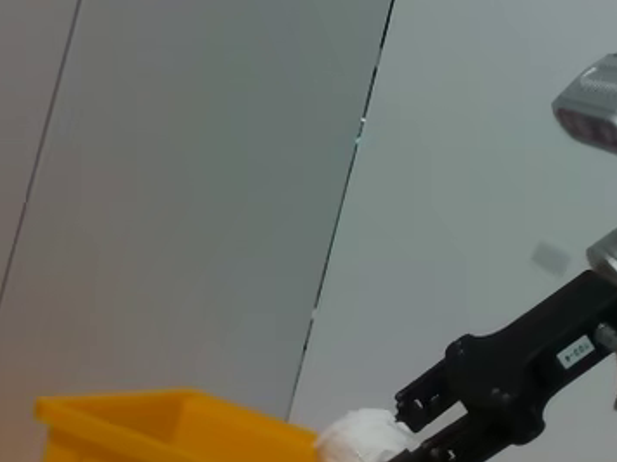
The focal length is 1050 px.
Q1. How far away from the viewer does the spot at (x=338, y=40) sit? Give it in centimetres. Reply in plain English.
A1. From the viewpoint of this photo, the spot at (x=338, y=40) is 88.4 cm away.

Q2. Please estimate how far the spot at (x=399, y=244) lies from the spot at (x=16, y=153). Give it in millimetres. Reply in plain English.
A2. The distance from the spot at (x=399, y=244) to the spot at (x=16, y=153) is 427 mm.

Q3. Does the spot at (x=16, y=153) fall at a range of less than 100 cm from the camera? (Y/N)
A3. Y

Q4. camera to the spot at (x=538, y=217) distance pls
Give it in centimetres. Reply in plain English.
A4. From where the picture was taken, the spot at (x=538, y=217) is about 89.4 cm away.

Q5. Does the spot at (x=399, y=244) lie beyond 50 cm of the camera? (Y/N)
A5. Y

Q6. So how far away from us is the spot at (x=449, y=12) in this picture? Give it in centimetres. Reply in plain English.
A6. In camera coordinates, the spot at (x=449, y=12) has a depth of 93.9 cm.

